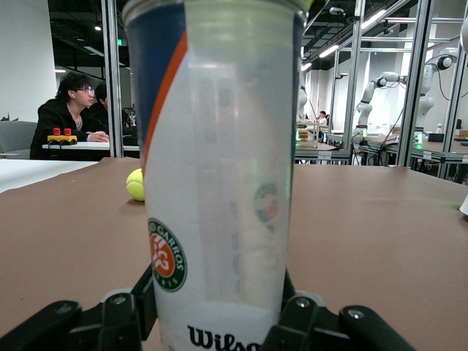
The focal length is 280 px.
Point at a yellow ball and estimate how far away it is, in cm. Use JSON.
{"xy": [135, 188], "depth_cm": 56.3}
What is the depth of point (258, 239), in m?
0.107
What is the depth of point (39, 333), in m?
0.093
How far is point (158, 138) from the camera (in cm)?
10.1
